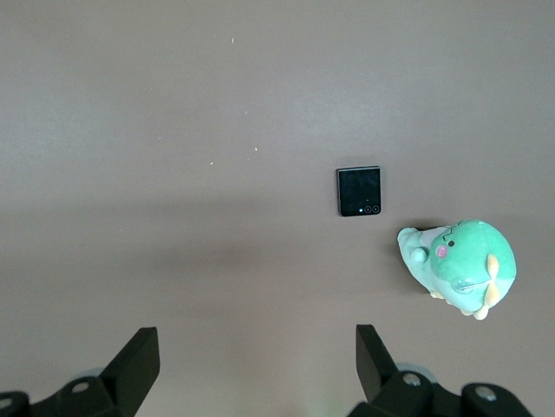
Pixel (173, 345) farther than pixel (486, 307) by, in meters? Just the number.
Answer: 0.210
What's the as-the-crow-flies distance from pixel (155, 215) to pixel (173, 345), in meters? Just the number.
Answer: 0.256
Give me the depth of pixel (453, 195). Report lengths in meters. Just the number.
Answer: 0.581
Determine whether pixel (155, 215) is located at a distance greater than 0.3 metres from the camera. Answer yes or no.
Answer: yes
